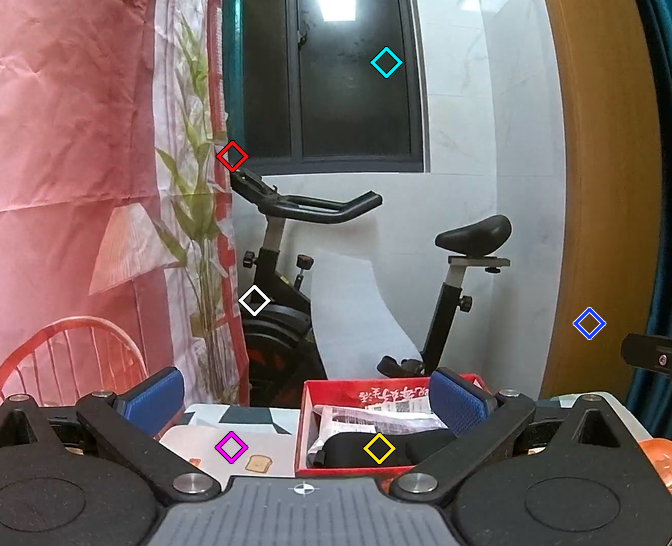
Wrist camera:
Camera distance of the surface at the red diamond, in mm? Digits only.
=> 1566
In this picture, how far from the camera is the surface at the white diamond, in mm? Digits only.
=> 1216
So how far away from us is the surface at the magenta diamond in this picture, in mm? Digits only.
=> 630
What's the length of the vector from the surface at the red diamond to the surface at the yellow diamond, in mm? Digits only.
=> 1409
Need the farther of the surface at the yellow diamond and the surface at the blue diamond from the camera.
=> surface at the blue diamond
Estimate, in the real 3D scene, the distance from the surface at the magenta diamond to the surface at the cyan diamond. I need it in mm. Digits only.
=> 1500
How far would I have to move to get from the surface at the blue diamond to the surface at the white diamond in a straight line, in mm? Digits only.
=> 1007
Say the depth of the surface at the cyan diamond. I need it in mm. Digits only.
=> 1426
